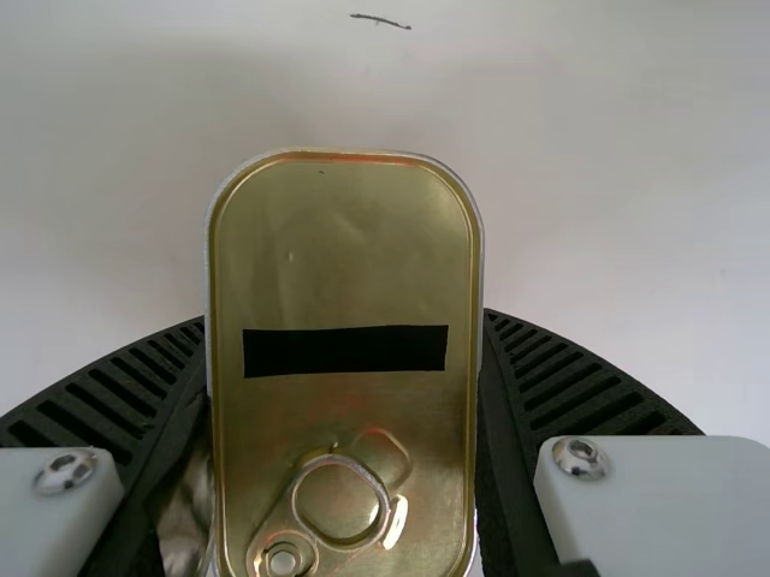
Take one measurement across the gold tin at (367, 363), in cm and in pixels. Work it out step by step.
Real size ≈ 5.7 cm
Edges: (208, 363), (480, 363)
Size in pixels = 480 - 208 = 272 px
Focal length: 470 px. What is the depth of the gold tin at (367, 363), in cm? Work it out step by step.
Distance = focal length · real size / size in pixels = 470 · 5.7 / 272 = 9.8 cm
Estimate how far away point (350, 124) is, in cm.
17.5
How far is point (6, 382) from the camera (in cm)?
16.3
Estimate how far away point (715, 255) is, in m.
0.20
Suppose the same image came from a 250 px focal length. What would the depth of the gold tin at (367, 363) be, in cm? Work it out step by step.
Distance = focal length · real size / size in pixels = 250 · 5.7 / 272 = 5.2 cm
